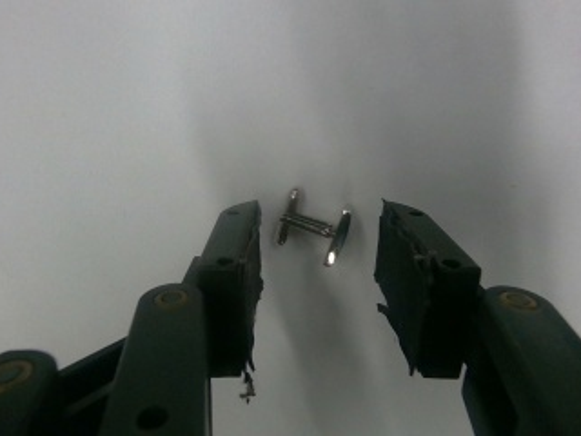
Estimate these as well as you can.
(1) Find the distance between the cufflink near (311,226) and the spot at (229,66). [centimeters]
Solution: 5.0 cm.
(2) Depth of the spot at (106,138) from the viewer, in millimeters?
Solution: 109 mm.
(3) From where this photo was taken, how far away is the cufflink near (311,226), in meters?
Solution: 0.116 m.
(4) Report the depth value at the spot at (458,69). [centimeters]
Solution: 11.1 cm.
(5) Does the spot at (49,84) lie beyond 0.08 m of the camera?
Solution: Yep.
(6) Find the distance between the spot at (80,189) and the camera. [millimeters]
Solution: 112 mm.
